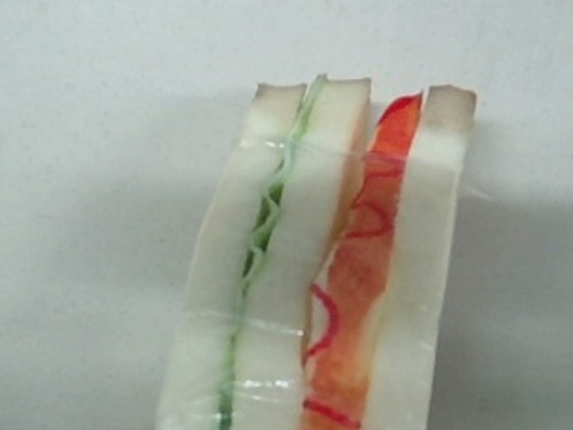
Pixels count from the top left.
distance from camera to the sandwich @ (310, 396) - 13 centimeters
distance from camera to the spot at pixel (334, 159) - 15 centimeters
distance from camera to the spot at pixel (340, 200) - 15 centimeters
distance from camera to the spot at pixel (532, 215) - 20 centimeters
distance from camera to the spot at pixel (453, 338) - 21 centimeters
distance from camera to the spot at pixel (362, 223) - 15 centimeters
